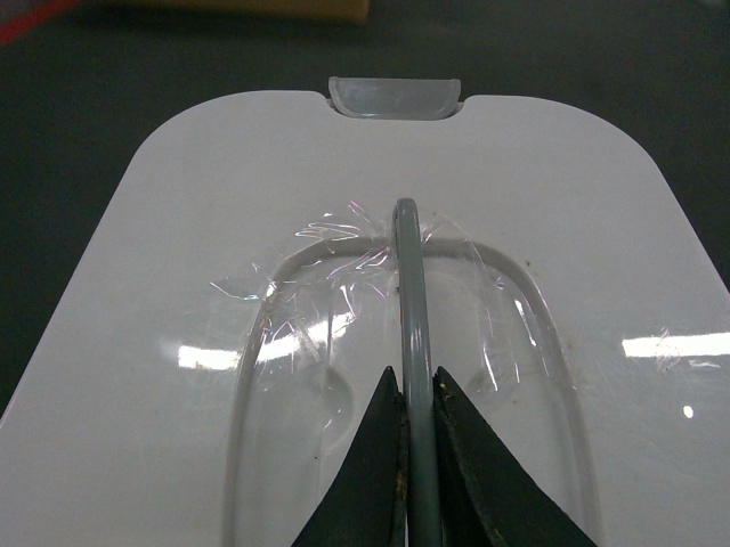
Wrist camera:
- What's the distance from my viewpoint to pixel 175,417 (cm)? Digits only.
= 12.5
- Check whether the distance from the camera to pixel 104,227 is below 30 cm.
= yes
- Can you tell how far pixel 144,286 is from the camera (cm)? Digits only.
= 15.0
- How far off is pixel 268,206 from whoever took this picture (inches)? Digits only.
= 6.8
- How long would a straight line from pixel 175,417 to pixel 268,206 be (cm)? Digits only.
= 8.2
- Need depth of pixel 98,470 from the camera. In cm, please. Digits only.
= 11.8
